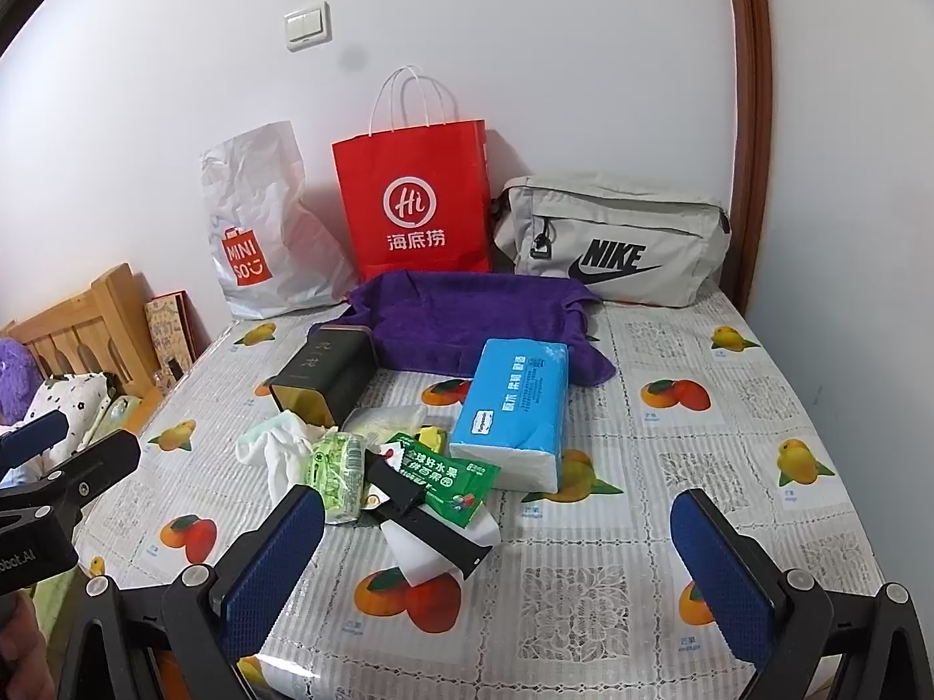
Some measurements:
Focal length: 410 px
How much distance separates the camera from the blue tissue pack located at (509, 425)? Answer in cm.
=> Approximately 34 cm.
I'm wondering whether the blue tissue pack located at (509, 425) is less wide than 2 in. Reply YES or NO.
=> NO.
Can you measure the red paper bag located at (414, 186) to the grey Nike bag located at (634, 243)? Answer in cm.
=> Looks like 35 cm.
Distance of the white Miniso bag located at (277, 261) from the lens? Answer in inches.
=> Around 22 in.
